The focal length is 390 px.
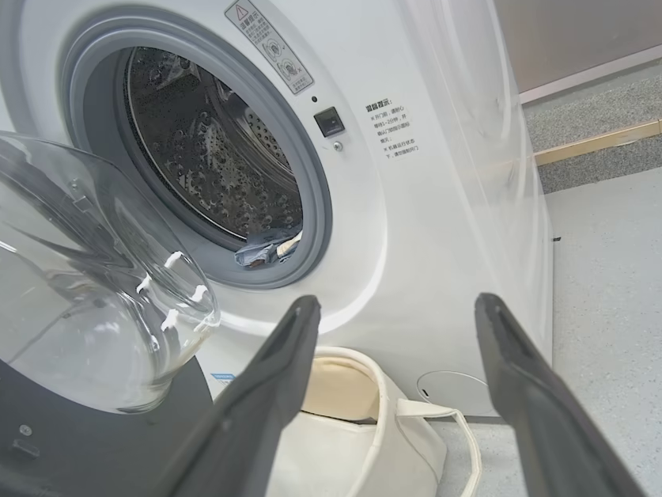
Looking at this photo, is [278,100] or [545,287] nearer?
[278,100]

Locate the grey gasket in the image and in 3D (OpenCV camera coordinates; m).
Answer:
(320,202), at (-0.010, -0.048, 0.423)

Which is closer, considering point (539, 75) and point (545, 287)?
point (545, 287)

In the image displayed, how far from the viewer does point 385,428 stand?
39.7 cm

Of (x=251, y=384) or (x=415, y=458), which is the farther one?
(x=415, y=458)

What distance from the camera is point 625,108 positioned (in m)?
0.840

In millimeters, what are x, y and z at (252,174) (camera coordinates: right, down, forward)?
(-156, -150, 828)

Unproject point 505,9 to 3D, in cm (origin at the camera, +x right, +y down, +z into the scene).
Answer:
(46.8, -65.5, 98.7)

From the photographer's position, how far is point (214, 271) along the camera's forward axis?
1.956 feet

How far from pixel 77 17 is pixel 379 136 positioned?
0.319 metres

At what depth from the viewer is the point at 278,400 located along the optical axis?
0.078 m

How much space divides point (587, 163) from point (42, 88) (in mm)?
1005

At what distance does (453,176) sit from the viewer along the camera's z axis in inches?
12.66

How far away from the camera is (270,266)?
0.575 m

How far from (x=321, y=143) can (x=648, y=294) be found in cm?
60.4

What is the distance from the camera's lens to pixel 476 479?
0.366 metres

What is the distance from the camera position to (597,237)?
0.726 metres

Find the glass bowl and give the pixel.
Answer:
[51, 258]

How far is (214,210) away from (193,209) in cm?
4.0
